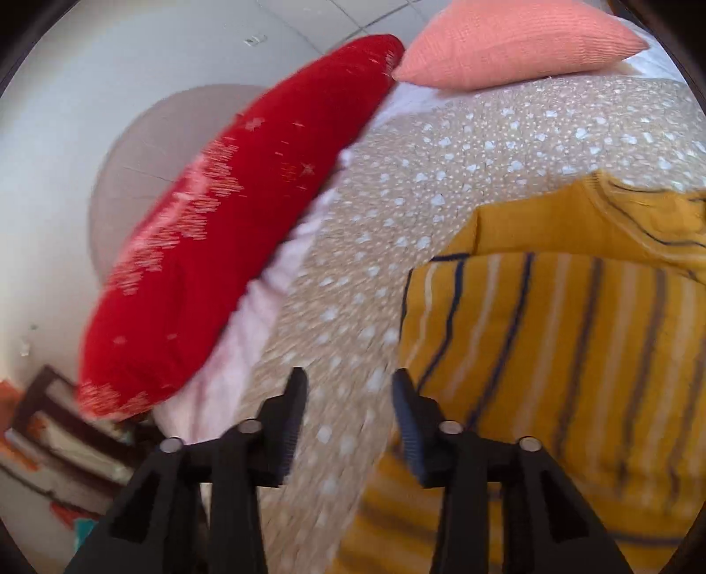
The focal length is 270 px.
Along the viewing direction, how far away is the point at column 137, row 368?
34.9 cm
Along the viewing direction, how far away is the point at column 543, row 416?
8.9 cm
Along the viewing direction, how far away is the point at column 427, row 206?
25.0 cm
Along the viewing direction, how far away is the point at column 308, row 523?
16.1 cm
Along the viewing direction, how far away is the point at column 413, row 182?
27.8 cm
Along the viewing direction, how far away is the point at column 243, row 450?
6.5 cm
